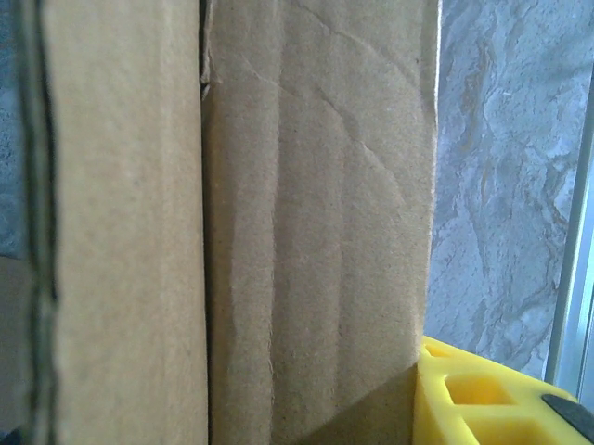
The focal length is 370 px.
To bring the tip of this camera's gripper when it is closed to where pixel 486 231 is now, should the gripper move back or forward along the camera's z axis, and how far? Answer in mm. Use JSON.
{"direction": "forward", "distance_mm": 150}

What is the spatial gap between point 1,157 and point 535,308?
1.171 feet

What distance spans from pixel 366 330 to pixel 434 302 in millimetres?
190

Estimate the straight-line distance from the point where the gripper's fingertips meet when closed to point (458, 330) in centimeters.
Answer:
18.2

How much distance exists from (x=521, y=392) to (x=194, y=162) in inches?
2.72

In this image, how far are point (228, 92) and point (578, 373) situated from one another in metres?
0.292

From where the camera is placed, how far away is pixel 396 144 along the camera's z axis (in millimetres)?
67

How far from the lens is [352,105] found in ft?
0.216

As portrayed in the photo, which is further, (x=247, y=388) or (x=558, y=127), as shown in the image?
(x=558, y=127)

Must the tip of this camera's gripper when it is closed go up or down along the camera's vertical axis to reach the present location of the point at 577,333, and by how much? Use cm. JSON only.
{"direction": "down", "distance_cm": 3.9}

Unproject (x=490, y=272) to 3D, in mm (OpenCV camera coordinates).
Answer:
(126, 33, 242)

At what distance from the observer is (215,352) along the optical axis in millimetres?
66

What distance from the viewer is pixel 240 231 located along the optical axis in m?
0.065

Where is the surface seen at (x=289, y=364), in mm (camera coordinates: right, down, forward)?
(-2, 26, 66)

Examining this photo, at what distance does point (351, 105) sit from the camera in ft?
0.216

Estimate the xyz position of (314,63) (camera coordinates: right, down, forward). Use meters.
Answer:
(0.002, -0.029, 0.065)

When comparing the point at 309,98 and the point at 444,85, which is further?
the point at 444,85

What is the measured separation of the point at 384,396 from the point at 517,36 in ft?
0.915

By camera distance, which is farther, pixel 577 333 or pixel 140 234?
pixel 577 333

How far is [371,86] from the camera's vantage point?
0.216ft

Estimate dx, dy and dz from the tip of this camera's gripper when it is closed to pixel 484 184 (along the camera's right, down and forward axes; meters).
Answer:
(0.122, -0.061, 0.151)

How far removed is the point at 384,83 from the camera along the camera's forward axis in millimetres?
66

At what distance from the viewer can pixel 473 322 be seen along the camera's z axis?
24.0 centimetres

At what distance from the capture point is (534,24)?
9.90 inches
